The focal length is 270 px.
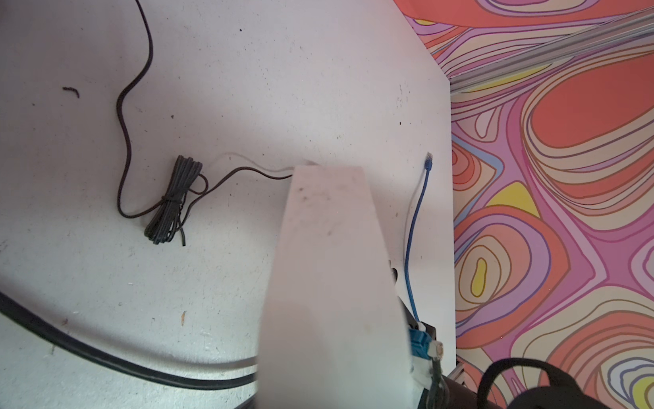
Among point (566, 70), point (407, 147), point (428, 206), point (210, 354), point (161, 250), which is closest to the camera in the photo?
point (161, 250)

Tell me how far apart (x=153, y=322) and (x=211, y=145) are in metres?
0.132

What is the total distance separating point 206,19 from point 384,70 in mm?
320

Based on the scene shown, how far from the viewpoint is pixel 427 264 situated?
0.558 metres

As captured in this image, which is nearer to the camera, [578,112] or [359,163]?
[359,163]

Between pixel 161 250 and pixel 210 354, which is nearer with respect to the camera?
pixel 161 250

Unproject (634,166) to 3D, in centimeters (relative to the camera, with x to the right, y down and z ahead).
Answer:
(62.8, -7.2, 54.0)

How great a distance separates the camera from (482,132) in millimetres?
742

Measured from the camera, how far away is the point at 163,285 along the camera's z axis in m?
0.195

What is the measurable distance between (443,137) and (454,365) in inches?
20.74

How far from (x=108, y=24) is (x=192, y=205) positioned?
0.124 meters

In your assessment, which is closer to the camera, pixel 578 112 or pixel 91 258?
pixel 91 258

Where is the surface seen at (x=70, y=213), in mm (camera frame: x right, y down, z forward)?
(-154, 5, 160)

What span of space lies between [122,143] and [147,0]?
0.339ft

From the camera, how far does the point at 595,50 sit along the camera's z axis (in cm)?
60.2

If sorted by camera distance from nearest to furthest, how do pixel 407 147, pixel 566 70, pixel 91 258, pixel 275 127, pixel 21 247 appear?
pixel 21 247 → pixel 91 258 → pixel 275 127 → pixel 407 147 → pixel 566 70

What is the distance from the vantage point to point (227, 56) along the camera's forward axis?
24.1cm

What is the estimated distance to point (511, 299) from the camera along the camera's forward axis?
0.651 metres

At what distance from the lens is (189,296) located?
0.681 ft

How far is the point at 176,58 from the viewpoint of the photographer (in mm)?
208

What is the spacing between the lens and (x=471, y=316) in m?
0.705

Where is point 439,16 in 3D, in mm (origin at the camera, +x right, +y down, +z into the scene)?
(250, -390, 588)

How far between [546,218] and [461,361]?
1.311 feet
